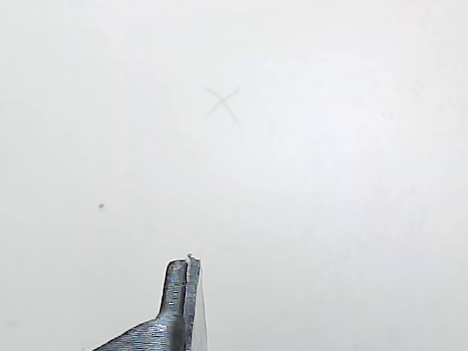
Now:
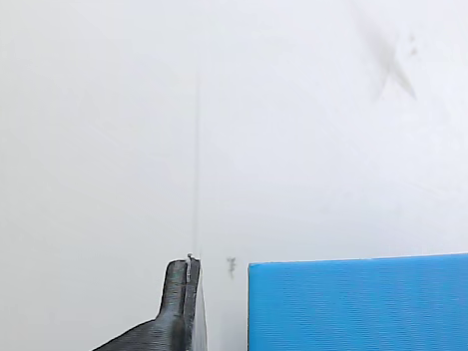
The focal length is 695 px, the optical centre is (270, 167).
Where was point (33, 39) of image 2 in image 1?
out of view
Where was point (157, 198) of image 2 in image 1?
out of view
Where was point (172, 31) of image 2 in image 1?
out of view
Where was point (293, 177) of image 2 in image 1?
out of view
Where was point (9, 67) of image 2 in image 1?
out of view
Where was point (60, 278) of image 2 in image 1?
out of view
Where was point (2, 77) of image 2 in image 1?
out of view
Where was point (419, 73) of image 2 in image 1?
out of view
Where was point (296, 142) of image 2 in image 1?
out of view
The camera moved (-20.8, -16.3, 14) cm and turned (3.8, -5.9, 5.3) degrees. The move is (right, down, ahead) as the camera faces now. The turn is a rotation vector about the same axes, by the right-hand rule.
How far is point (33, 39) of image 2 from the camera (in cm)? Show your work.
In image 1: out of view, so can't triangulate
Estimated depth ≈ 22.3 cm
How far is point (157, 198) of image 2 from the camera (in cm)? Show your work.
In image 1: out of view, so can't triangulate
Estimated depth ≈ 19.7 cm
